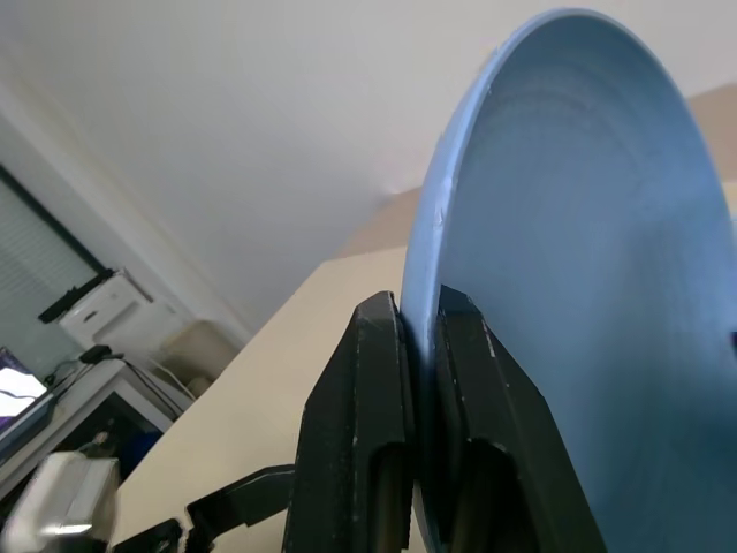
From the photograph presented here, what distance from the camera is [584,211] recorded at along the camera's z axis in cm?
15.8

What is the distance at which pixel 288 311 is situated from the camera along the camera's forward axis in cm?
69.1

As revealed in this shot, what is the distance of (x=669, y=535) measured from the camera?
137mm

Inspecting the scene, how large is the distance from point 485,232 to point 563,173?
0.04 metres

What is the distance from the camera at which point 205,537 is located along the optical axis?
21.9 centimetres

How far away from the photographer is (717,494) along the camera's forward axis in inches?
5.86

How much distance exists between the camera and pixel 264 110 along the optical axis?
2.839 ft

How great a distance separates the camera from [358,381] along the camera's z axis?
0.07 metres

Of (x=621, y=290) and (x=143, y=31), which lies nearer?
(x=621, y=290)

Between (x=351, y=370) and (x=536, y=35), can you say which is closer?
(x=351, y=370)

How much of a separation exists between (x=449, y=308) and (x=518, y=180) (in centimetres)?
7.5

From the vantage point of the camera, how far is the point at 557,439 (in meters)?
0.06

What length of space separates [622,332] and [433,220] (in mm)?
127

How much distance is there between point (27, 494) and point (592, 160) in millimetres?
233

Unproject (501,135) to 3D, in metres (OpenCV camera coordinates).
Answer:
(0.039, -0.039, 0.128)

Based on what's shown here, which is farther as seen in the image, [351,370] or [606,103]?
[606,103]

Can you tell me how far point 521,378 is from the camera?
6.7 cm

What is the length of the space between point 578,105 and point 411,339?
11.2 cm

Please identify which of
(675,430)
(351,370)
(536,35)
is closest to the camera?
(351,370)

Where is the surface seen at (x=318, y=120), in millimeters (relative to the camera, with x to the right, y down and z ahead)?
(-79, -277, 823)

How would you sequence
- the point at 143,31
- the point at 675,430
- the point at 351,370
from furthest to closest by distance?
the point at 143,31
the point at 675,430
the point at 351,370

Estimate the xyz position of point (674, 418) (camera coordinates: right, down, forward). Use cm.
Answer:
(11.3, 5.3, 16.4)

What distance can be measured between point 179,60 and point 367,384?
0.99 meters
